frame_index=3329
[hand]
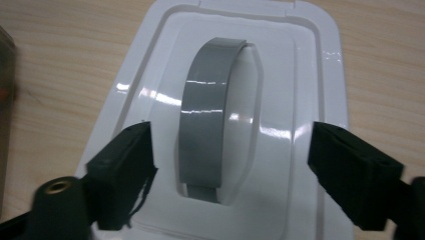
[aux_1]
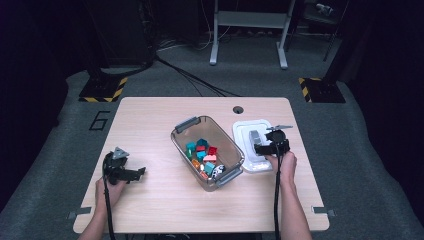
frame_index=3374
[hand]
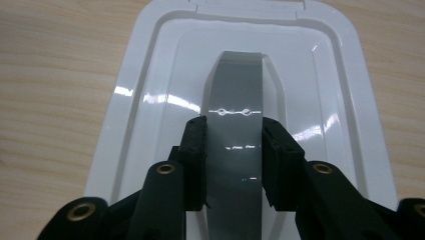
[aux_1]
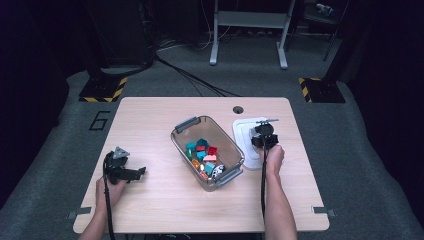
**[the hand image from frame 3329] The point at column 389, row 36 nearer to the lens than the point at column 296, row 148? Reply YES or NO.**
NO

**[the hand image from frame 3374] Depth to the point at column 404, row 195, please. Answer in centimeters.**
13.0 centimeters

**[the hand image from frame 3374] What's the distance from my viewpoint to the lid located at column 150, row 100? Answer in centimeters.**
14.6 centimeters

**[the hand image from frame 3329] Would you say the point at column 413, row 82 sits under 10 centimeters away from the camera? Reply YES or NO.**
NO

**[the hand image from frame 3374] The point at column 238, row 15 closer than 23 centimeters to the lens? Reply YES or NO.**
YES

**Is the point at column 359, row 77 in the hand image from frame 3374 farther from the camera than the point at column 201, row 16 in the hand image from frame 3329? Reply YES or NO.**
NO

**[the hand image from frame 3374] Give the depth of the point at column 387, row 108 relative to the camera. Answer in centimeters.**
15.1 centimeters

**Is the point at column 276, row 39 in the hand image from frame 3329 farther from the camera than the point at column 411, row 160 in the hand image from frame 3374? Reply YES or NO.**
YES

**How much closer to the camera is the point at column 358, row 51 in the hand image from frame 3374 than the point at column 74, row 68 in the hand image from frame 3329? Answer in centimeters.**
2.8 centimeters

